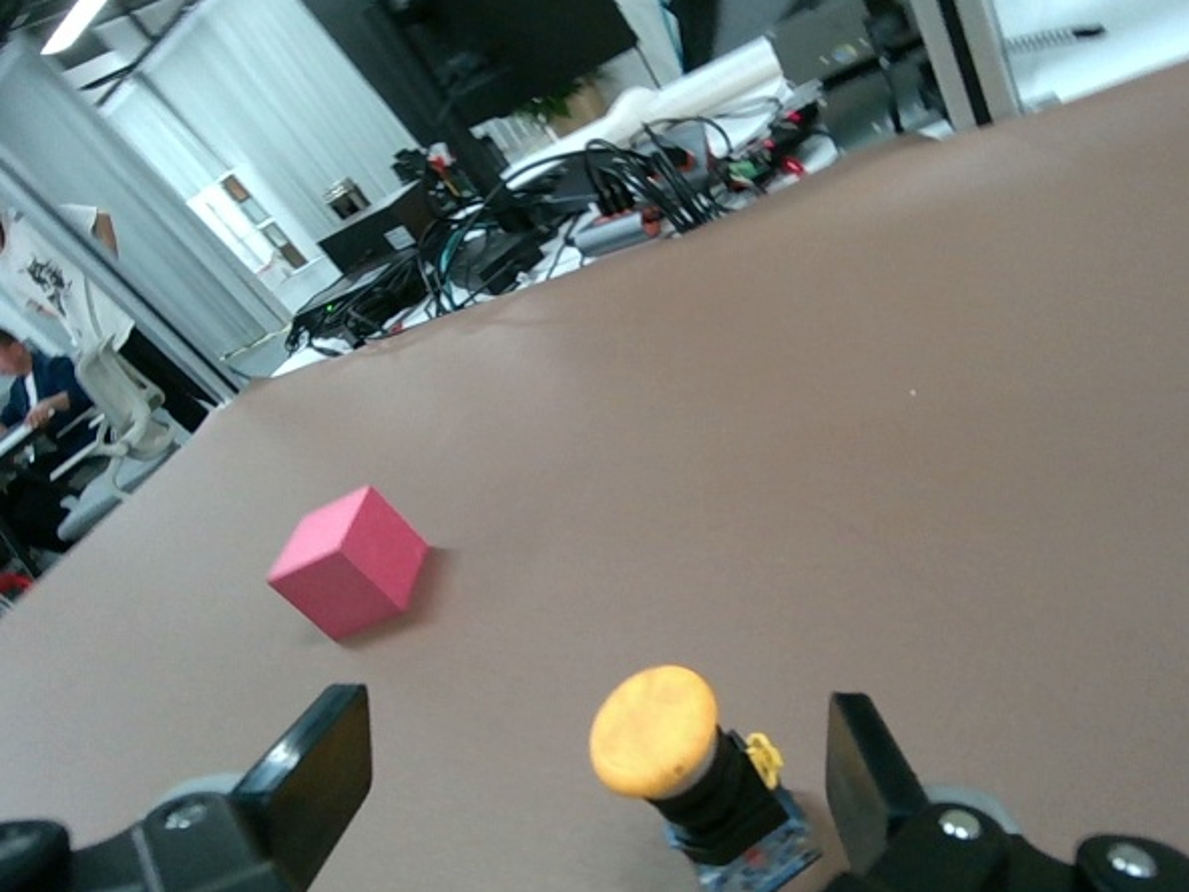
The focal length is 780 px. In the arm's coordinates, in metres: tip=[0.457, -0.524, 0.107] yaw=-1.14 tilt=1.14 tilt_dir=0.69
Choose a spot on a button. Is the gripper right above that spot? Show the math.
Button: pixel (683, 764)
Spot straight below the gripper: below the image
Gap right in the image: about 0.002 m
Gap up in the image: about 0.013 m
Image right, in the arm's axes = (cos(yaw), sin(yaw)) = (cos(-1.14), sin(-1.14)) = (0.418, -0.909)
Image up, in the arm's axes = (-sin(yaw), cos(yaw)) = (0.909, 0.418)
Move = gap right * image right + gap up * image up = 0.002 * (0.418, -0.909) + 0.013 * (0.909, 0.418) = (0.013, 0.004) m
Target = tip + move = (0.457, -0.524) + (0.013, 0.004) = (0.470, -0.520) m
Distance to move = sqrt(0.013^2 + 0.004^2) = 0.014 m
Lined up (within 0.02 m)? 0.014 < 0.02, so yes
